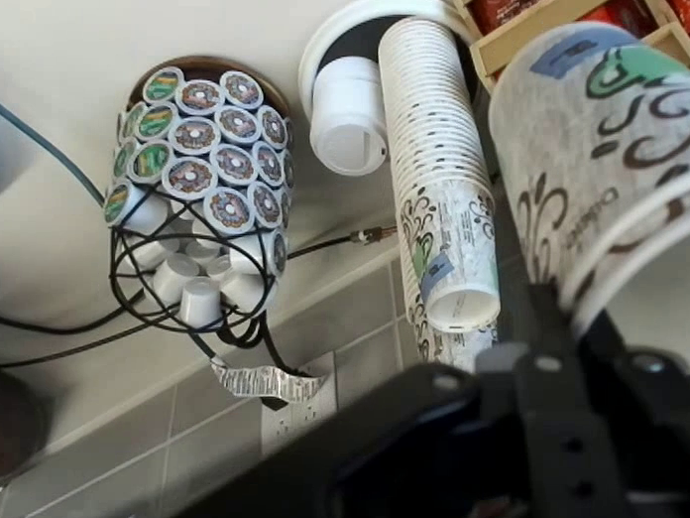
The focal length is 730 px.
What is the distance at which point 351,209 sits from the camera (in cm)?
93.3

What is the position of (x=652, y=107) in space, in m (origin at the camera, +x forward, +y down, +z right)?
(0.156, -0.034, 0.069)

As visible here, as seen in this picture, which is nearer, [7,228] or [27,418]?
[7,228]

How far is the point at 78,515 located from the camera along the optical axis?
1.072m

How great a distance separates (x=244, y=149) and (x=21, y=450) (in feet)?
2.461

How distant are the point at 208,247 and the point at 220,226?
40 millimetres

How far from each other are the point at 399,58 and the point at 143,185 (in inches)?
11.38

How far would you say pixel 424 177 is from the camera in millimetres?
633

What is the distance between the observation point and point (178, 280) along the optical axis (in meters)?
0.793

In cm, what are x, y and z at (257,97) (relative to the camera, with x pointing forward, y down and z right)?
(82.2, -17.9, -9.6)

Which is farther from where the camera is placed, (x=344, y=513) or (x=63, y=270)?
(x=63, y=270)

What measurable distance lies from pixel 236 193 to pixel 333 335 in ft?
0.955

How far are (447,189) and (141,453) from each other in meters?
0.675

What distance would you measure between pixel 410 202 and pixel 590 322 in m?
0.493

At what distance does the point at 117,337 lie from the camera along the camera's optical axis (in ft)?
3.825

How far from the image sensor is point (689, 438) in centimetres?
9.5

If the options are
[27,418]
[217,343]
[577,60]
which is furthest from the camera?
[27,418]

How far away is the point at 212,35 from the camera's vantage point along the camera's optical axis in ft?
2.731

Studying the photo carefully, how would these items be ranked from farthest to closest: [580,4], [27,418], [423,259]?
[27,418] → [580,4] → [423,259]

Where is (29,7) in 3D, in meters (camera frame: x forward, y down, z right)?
(0.806, -0.265, -0.330)

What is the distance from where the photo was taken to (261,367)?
899 mm

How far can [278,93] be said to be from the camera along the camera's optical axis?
34.17 inches

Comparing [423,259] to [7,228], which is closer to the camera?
[423,259]
